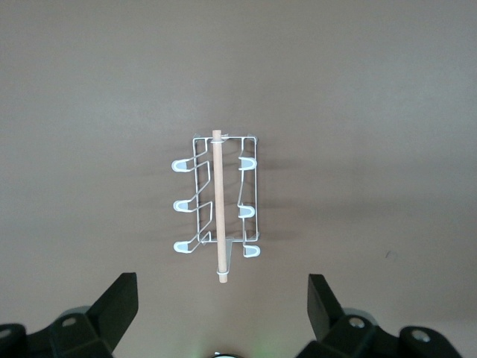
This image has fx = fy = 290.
Prompt: What side-to-side motion aligns the claw with the wooden dowel?
(A) 0.027 m right
(B) 0.027 m left
Response: B

Prompt: If the hand keeps moving straight where it points, how far until the fingertips are level with the wooden dowel?
(A) 0.171 m
(B) 0.285 m
Response: B

Prompt: For the gripper to line up with the wooden dowel, what vertical move in the gripper's frame is needed?
(A) 0.111 m down
(B) 0.111 m up
Response: B

